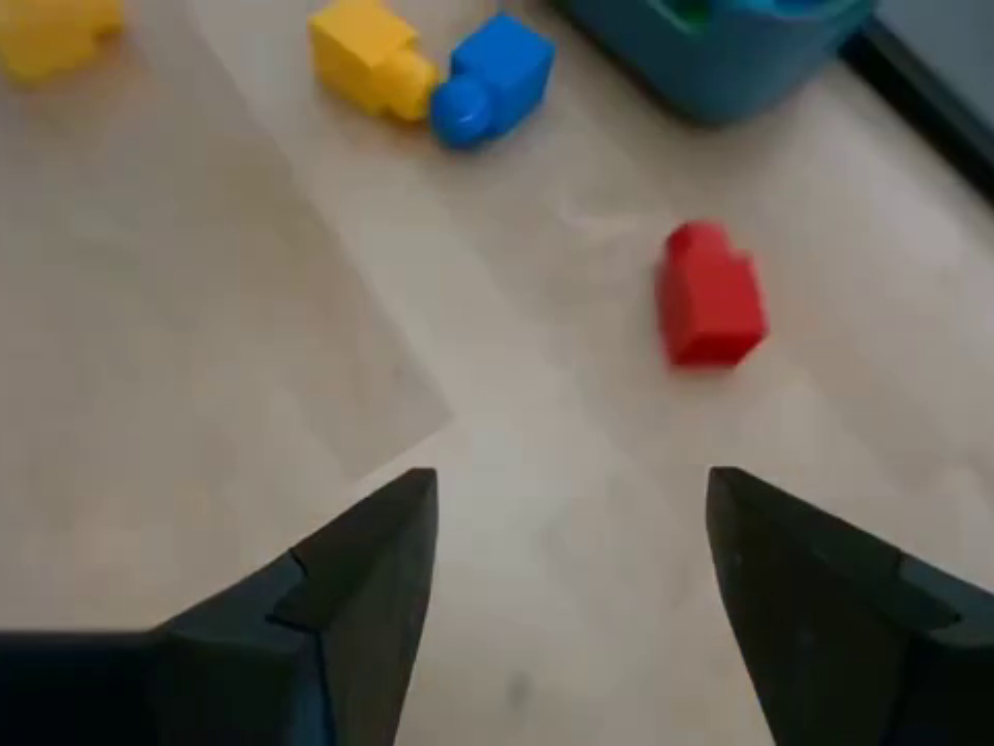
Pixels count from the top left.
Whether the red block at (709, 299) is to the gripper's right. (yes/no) yes
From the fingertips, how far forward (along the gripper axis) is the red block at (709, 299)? 0.161 m
